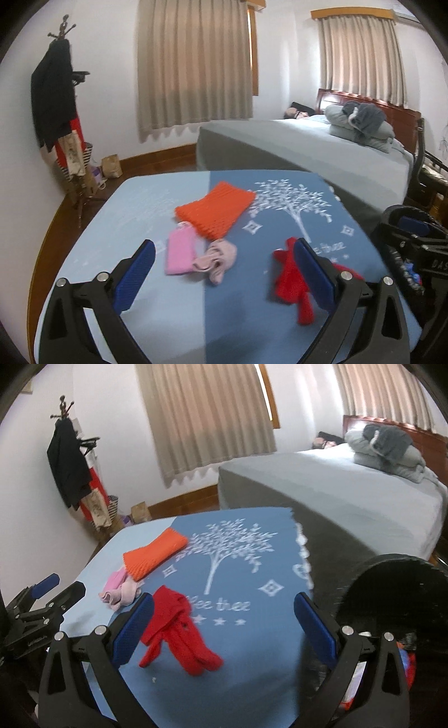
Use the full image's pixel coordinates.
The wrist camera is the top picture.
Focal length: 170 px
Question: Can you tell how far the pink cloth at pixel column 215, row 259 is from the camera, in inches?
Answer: 7.3 inches

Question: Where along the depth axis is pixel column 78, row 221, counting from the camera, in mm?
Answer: 959 millimeters

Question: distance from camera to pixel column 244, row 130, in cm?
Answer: 124.5 centimeters

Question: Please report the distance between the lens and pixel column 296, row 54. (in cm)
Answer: 218.8 centimeters

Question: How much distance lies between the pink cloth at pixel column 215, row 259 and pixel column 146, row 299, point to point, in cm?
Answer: 10.9 centimeters

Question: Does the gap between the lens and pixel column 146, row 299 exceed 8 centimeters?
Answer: Yes

